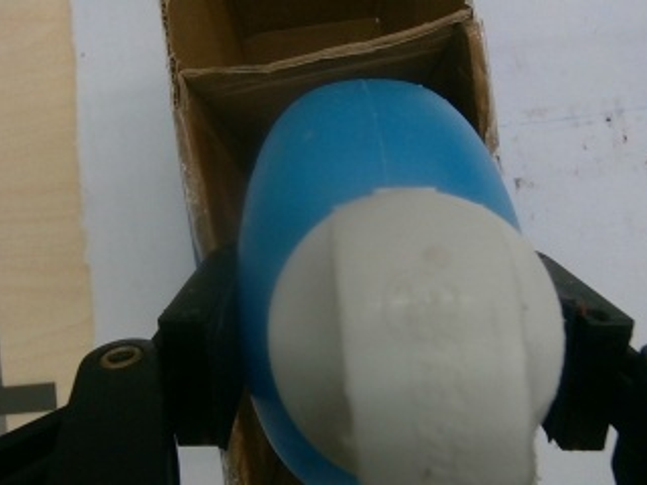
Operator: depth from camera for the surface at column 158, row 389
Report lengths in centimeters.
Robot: 6
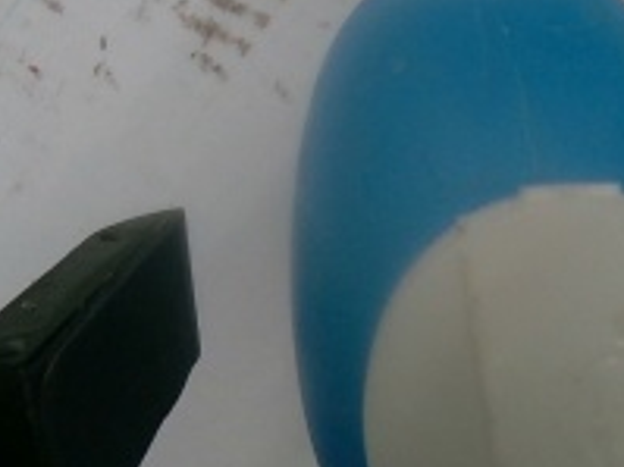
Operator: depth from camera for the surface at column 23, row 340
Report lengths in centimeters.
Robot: 7
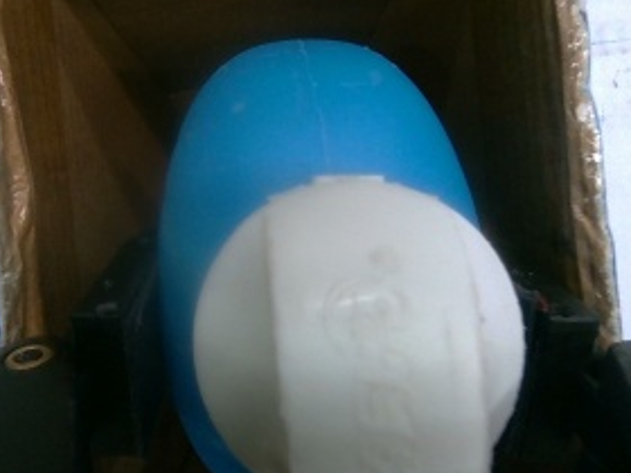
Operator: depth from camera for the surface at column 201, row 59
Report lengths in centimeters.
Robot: 19
